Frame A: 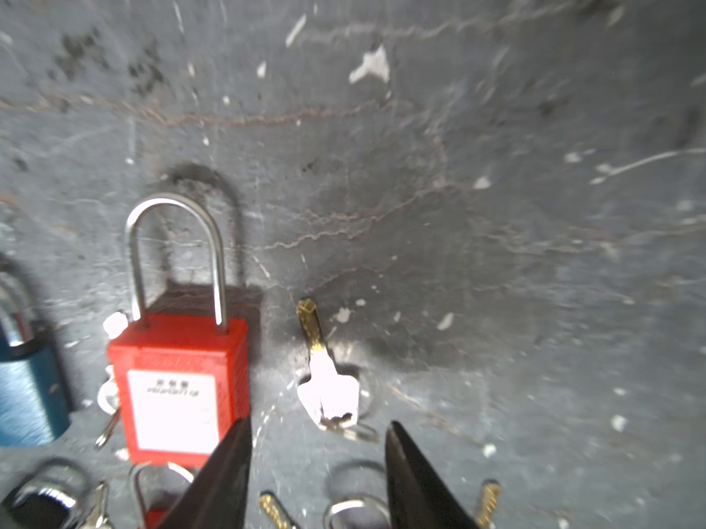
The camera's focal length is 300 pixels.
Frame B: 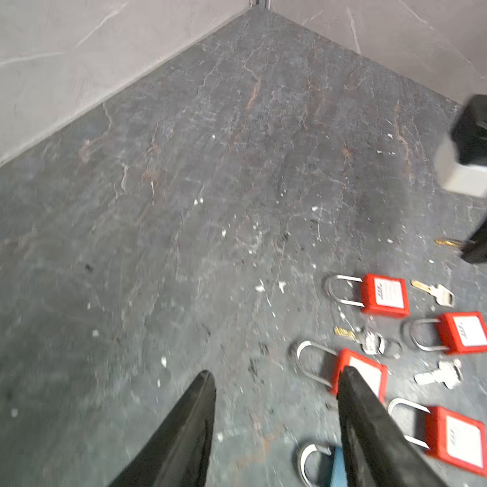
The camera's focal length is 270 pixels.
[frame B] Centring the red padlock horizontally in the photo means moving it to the left.
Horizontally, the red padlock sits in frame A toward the left.
